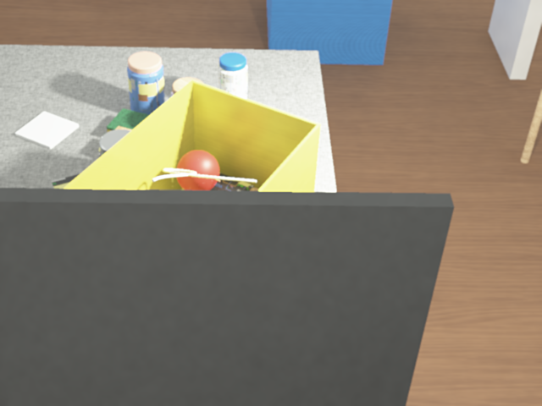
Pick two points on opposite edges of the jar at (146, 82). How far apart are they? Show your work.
Actual span ≈ 7.0 cm
Edge pixels: (128, 84), (162, 82)
Span in pixels = √((162 − 128)² + (84 − 82)²) = 34 px
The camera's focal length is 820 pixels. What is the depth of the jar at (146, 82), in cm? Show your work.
Depth = focal length × actual span / span in pixels = 820 × 7.0 / 34 = 168.8 cm
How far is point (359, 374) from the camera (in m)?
0.94
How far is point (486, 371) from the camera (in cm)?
221.1
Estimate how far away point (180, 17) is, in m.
3.62
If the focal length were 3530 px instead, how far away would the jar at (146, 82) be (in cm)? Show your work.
Depth = focal length × actual span / span in pixels = 3530 × 7.0 / 34 = 726.8 cm
